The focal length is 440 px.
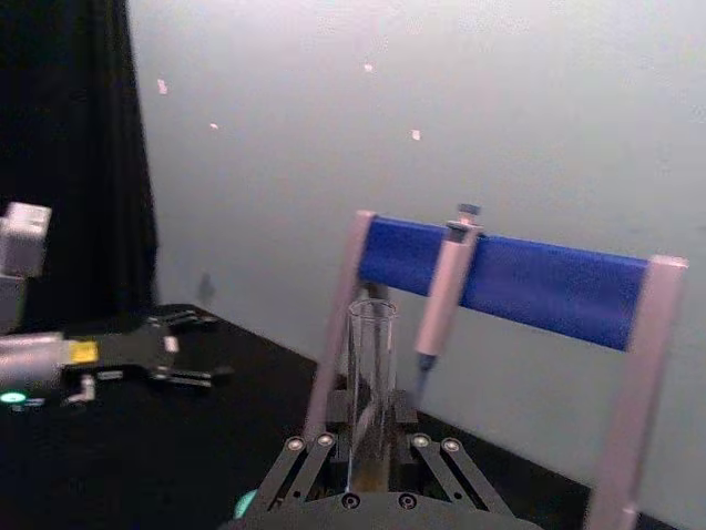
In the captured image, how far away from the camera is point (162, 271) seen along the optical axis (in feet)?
3.39

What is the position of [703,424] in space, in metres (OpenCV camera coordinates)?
(0.319, 0.145, 0.397)

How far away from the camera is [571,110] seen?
427mm

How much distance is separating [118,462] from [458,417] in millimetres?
400

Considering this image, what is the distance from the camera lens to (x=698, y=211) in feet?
1.24

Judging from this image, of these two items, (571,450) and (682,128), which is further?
(571,450)

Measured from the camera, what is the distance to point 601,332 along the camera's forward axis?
1.065 ft

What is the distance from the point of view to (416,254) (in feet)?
1.42

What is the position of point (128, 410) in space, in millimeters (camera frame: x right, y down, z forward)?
(-286, 186, 549)

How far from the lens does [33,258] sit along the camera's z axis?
31.1cm

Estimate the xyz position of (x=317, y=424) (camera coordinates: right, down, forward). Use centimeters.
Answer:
(-3.9, 17.4, 47.5)

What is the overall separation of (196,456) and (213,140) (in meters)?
0.57

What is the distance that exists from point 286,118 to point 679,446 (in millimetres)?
637

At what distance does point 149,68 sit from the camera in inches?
36.11

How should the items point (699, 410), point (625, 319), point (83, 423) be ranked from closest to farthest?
point (625, 319) < point (699, 410) < point (83, 423)

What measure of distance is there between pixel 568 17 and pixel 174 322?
0.50m

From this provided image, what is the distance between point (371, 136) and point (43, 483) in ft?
1.75

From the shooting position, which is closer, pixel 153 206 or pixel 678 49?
pixel 678 49

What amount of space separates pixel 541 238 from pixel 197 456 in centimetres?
44.2

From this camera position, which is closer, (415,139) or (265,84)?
(415,139)

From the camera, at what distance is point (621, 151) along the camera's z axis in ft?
1.33

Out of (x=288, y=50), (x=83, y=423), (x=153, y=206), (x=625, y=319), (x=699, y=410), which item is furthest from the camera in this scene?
(x=153, y=206)

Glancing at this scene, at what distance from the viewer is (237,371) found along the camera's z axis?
66.9cm
